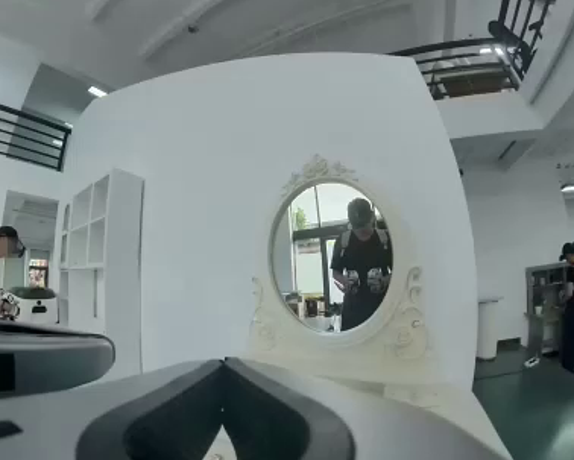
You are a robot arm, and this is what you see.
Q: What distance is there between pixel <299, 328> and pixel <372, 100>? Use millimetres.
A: 895 mm
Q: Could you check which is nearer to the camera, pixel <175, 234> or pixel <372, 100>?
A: pixel <372, 100>
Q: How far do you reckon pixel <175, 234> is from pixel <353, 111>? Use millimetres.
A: 995 mm
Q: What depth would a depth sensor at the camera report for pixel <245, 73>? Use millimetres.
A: 1112 mm
